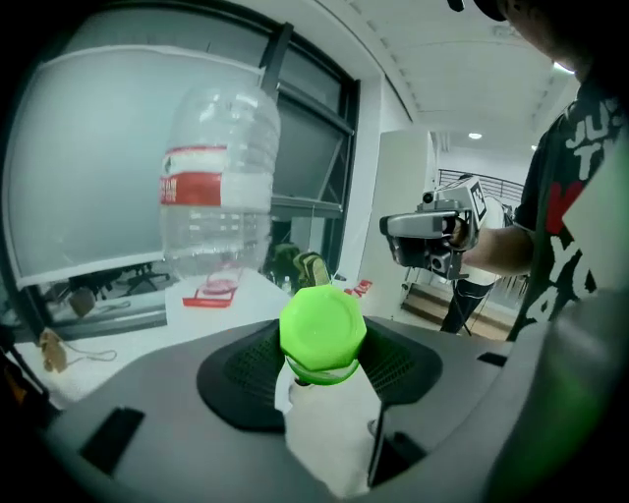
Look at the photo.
Q1. Work out how much farther the surface at column 353, row 194 lies from the camera than the surface at column 188, row 299 does. No need to be exact.
A1. From the camera, the surface at column 353, row 194 is more distant than the surface at column 188, row 299 by 42 in.

Q2. between the surface at column 396, row 300 and the surface at column 188, row 242 which is further from camera
A2. When the surface at column 396, row 300 and the surface at column 188, row 242 are compared by camera distance, the farther is the surface at column 396, row 300.

Q3. Please determine how far apart the surface at column 371, row 223 and the surface at column 327, row 131 are. No need to be exact.
A3. Taking depth into account, the surface at column 371, row 223 and the surface at column 327, row 131 are 36 in apart.

Q4. What's the distance to the surface at column 371, row 223 from the camera position? No need to be exact.
A4. The surface at column 371, row 223 appears at a camera distance of 49 in.

Q5. I want to know how far the surface at column 216, row 152 is from the camera. No need to be exact.
A5. The surface at column 216, row 152 sits 7 in from the camera.

Q6. What distance is there between the surface at column 188, row 242 and the surface at column 216, row 152? No need to be exact.
A6. The actual distance between the surface at column 188, row 242 and the surface at column 216, row 152 is close to 6 in.

